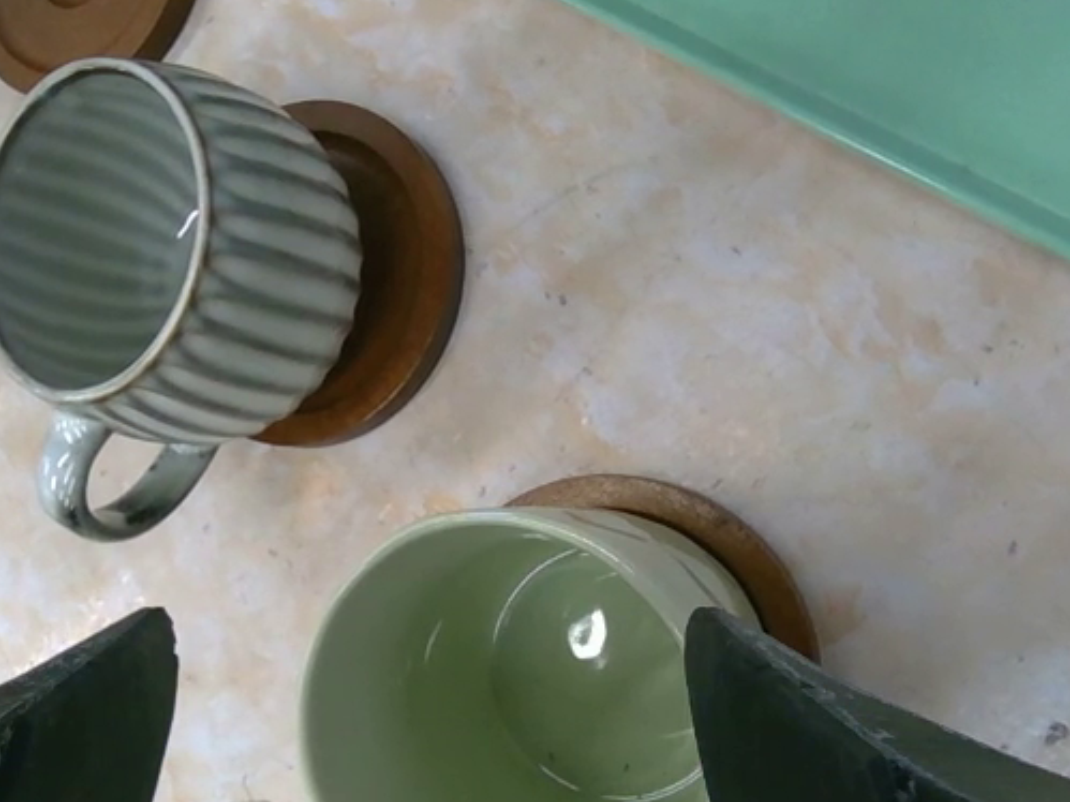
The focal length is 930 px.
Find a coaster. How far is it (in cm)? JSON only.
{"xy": [412, 249], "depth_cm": 27.8}
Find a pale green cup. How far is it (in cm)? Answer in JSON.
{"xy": [502, 764], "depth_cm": 24.4}
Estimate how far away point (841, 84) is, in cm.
23.3
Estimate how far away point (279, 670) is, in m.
0.31
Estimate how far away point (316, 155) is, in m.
0.25
